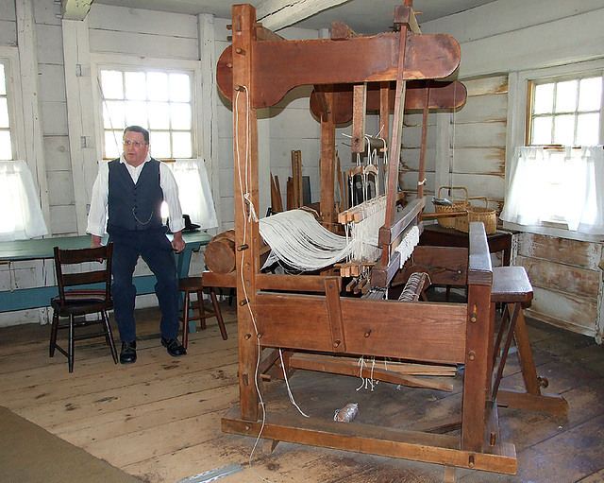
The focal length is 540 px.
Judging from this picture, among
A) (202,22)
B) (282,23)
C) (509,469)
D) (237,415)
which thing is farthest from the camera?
(202,22)

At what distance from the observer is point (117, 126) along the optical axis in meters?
4.56

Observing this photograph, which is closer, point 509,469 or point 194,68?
point 509,469

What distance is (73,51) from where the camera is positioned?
4.25 m

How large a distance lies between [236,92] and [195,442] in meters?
1.62

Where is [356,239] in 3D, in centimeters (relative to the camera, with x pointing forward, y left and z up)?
(232, -23, 1)

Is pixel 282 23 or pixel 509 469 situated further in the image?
pixel 282 23

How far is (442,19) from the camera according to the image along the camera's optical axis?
16.5 ft

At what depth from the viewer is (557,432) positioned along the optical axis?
2619 mm

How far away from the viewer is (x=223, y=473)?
7.55 feet

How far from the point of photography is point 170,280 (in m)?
3.70

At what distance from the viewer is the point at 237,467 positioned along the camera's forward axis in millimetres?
2344

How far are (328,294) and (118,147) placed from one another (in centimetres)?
303

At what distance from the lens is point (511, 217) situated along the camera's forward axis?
4406mm

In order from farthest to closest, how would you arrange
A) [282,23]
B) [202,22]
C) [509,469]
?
[202,22]
[282,23]
[509,469]

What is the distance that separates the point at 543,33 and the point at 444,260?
2.12m

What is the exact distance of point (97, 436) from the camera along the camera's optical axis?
2.62 meters

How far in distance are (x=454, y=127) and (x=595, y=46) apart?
1.44 meters

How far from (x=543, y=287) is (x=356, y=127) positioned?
9.41ft

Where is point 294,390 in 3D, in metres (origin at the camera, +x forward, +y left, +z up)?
(3.11, 0.04, -0.86)

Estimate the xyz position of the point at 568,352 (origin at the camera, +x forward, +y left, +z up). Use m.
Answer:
(3.70, -1.83, -0.76)

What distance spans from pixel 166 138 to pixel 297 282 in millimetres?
2865

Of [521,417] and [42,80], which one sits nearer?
[521,417]
